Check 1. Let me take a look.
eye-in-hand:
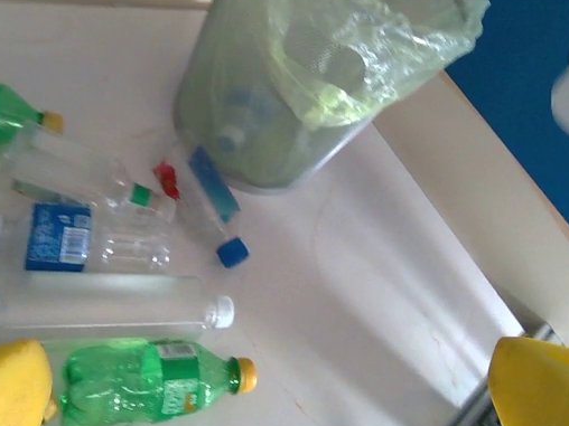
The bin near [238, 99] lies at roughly 18.0in from the camera.
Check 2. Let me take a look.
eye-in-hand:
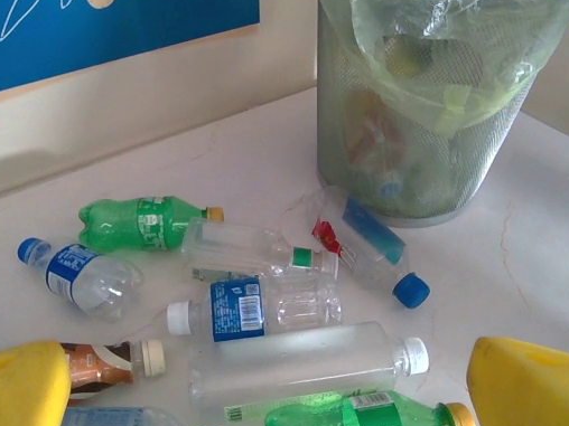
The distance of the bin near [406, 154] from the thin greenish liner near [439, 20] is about 5.9in.
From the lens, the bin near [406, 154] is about 18.2in away.
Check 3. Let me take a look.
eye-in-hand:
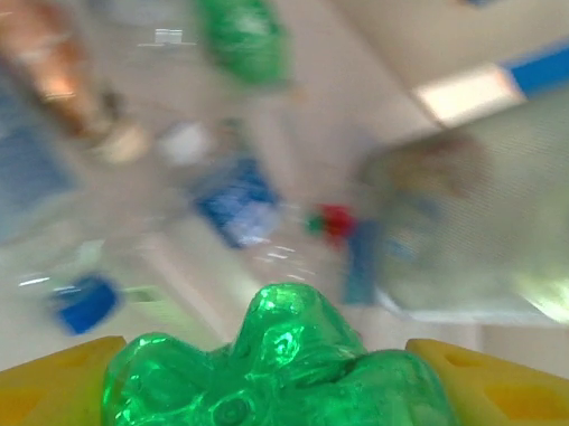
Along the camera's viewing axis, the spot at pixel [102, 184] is 10.9in out.
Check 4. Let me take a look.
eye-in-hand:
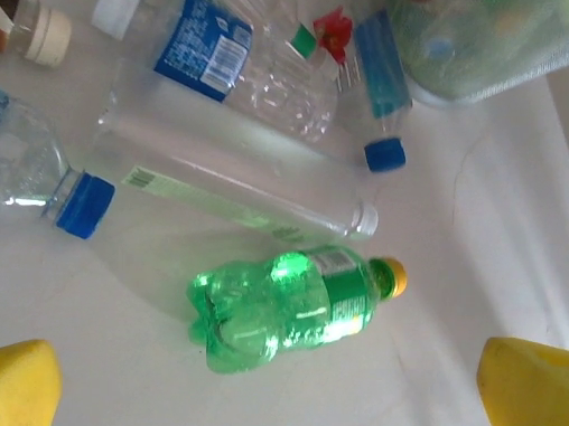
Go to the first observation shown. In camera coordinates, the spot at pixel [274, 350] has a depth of 18.5in.
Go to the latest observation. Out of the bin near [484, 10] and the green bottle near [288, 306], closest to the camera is the green bottle.
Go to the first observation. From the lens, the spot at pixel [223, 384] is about 14.9in away.
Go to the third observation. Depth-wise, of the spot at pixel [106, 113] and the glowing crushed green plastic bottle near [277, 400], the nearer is the glowing crushed green plastic bottle near [277, 400].
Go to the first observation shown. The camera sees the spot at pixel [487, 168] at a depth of 30.0in.
